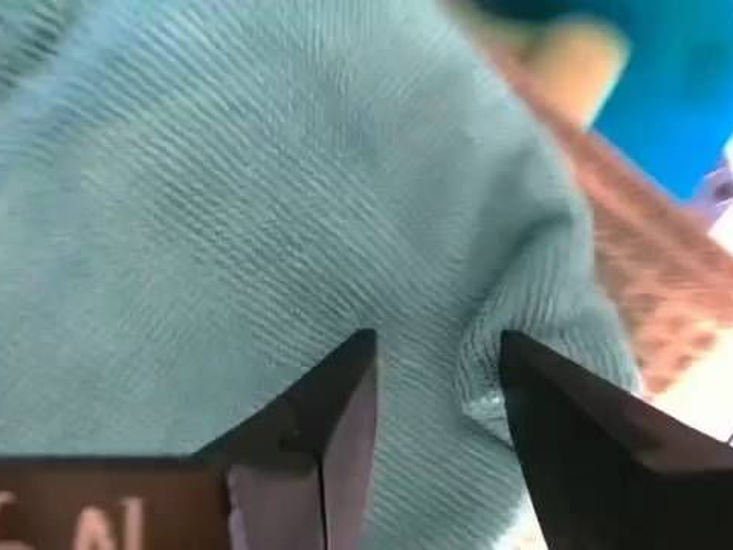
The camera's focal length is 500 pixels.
(1) If I'm looking through this camera, how far away is the top pale green towel near <217, 229>? A rough figure will do.
Solution: 99mm
(2) Distance of the spot at pixel <425, 219> relative to the spot at pixel <275, 112>? A rough figure will do.
Solution: 36mm
(3) How far does the top pale green towel near <217, 229> sit from the spot at pixel <338, 313>? A rough figure will do.
Solution: 29mm
(4) Based on this photo, what's the distance between the spot at pixel <498, 420> and the spot at pixel <558, 310>? A rough figure will do.
Solution: 27mm
(5) Can you tell how far the spot at pixel <275, 112> is from the camera? A rough figure will do.
Solution: 98mm
(6) How far does the spot at pixel <454, 210> lie from the point of view of this shot? A rough figure will do.
Solution: 100mm
(7) For this image, determine the depth of the spot at pixel <425, 219>. A rough figure will do.
Solution: 100mm
